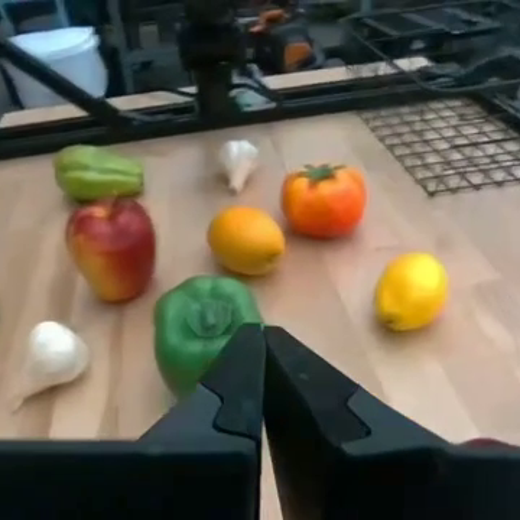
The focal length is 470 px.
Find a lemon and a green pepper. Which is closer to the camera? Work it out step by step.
Lemon: pixel (410, 295), depth ≈ 34.0 cm
Green pepper: pixel (208, 305), depth ≈ 29.9 cm
Comparison: 29.9 < 34.0
Closer to the camera: green pepper
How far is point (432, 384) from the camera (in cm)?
32.5
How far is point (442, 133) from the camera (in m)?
0.604
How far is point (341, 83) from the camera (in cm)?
72.0
